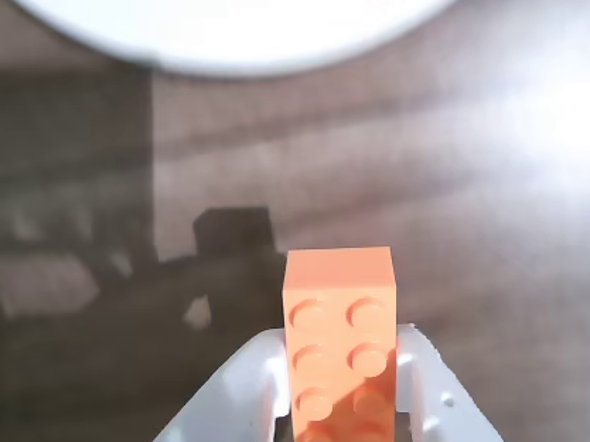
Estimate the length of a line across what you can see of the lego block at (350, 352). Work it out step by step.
Physical size ≈ 2.1 cm
Edges: (287, 355), (394, 350)
Size in the image = sqrt((394 - 287)^2 + (355 - 350)^2) = 107 px
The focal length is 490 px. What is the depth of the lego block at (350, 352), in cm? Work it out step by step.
Depth = focal length * physical size / size in the image = 490 * 2.1 / 107 = 9.6 cm
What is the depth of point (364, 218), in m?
0.150
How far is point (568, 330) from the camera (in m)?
0.145
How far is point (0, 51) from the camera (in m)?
0.158
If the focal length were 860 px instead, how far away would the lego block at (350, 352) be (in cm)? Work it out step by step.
Depth = focal length * physical size / size in the image = 860 * 2.1 / 107 = 16.9 cm
